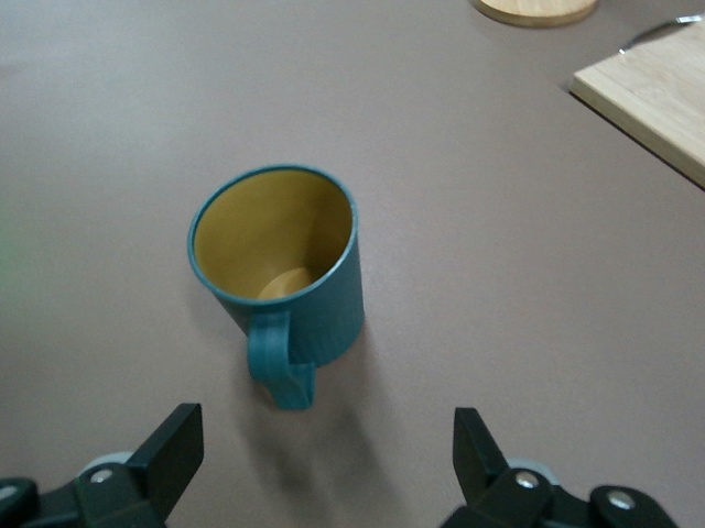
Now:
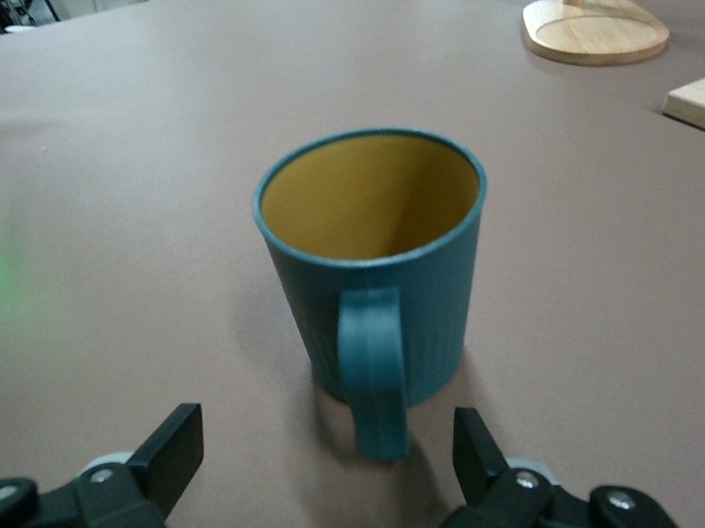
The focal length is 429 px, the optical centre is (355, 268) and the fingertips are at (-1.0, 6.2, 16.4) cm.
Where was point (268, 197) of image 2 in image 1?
[198, 232]
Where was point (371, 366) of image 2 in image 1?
[267, 369]
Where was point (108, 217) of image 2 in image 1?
[73, 185]
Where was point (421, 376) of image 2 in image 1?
[323, 350]
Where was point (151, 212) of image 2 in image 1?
[112, 182]
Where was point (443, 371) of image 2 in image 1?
[342, 342]
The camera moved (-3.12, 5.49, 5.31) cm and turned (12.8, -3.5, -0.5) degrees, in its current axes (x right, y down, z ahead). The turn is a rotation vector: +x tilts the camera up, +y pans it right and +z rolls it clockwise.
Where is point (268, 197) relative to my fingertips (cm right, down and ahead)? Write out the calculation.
Same point in image 1: (198, 232)
Lens distortion: small
Corrected for the turn = (198, 232) rotated by (-12.8, 3.5, 0.5) degrees = (226, 327)
Shift in y = 327 - 197 = 130 px
Pixels from centre = 327 - 268 = 59 px
Depth = (focal length * move down - pixels from centre * move ahead) / shift = (429 * 5.49 - 59 * 5.31) / 130 = (2355.21 - 313.29) / 130 = 2041.92 / 130 = 15.7 cm
Right of the camera = (x - centre x) * depth / focal length = (268 - 355) * 15.7 / 429 = -3.2 cm
Down from the camera = (y - centre y) * depth / focal length = (197 - 268) * 15.7 / 429 = -2.6 cm
Offset = (right, down, depth) - fingertips = (-3.2, -2.6, 15.7) - (-1.0, 6.2, 16.4) = (-2.2, -8.8, -0.7) cm
Between the fingers? no
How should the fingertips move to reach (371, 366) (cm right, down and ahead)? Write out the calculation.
Same point in image 1: (267, 369)
Lens distortion: small
Corrected for the turn = (267, 369) rotated by (-12.8, 3.5, 0.5) degrees = (287, 475)
Shift in y = 475 - 366 = 109 px
Pixels from centre = 475 - 268 = 207 px
Depth = (focal length * move down - pixels from centre * move ahead) / shift = (429 * 5.49 - 207 * 5.31) / 109 = (2355.21 - 1099.17) / 109 = 1256.04 / 109 = 11.5 cm
Right of the camera = (x - centre x) * depth / focal length = (371 - 355) * 11.5 / 429 = 0.4 cm
Down from the camera = (y - centre y) * depth / focal length = (366 - 268) * 11.5 / 429 = 2.6 cm
Offset = (right, down, depth) - fingertips = (0.4, 2.6, 11.5) - (-1.0, 6.2, 16.4) = (1.4, -3.6, -4.9) cm
Between the fingers? no
